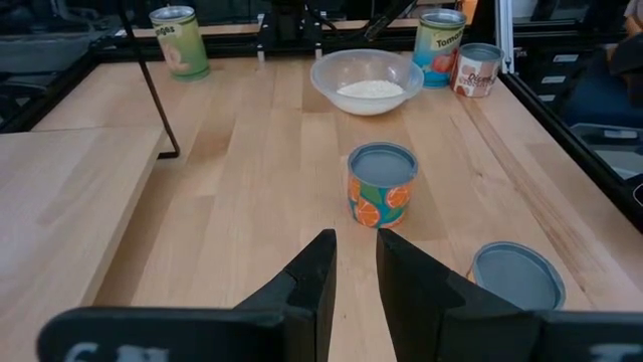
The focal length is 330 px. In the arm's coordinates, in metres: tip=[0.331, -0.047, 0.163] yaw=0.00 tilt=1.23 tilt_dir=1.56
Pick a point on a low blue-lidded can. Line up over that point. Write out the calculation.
Low blue-lidded can: pixel (517, 277)
Going straight down, the gripper lands: below the image
Offset right in the image ~ 0.141 m
Offset up in the image ~ 0.076 m
Image right, in the arm's axes = (cos(yaw), sin(yaw)) = (cos(0.00), sin(0.00)) = (1.000, 0.000)
Image up, in the arm's axes = (-sin(yaw), cos(yaw)) = (0.000, 1.000)
Move = offset right * image right + offset up * image up = 0.141 * (1.000, 0.000) + 0.076 * (0.000, 1.000) = (0.141, 0.076) m
Target = tip + move = (0.331, -0.047) + (0.141, 0.076) = (0.472, 0.029) m
Distance to move = sqrt(0.141**2 + 0.076**2) = 0.160 m
Lined up before the move (within 0.02 m)? 0.160 >= 0.02, so no
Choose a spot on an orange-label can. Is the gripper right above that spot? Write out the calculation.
Orange-label can: pixel (382, 185)
Going straight down, the gripper lands: below the image
Offset right in the image ~ 0.040 m
Offset up in the image ~ 0.144 m
Image right, in the arm's axes = (cos(yaw), sin(yaw)) = (cos(0.00), sin(0.00)) = (1.000, 0.000)
Image up, in the arm's axes = (-sin(yaw), cos(yaw)) = (0.000, 1.000)
Move = offset right * image right + offset up * image up = 0.040 * (1.000, 0.000) + 0.144 * (0.000, 1.000) = (0.040, 0.144) m
Target = tip + move = (0.331, -0.047) + (0.040, 0.144) = (0.371, 0.097) m
Distance to move = sqrt(0.040**2 + 0.144**2) = 0.149 m
Lined up (within 0.02 m)? 0.149 >= 0.02, so no
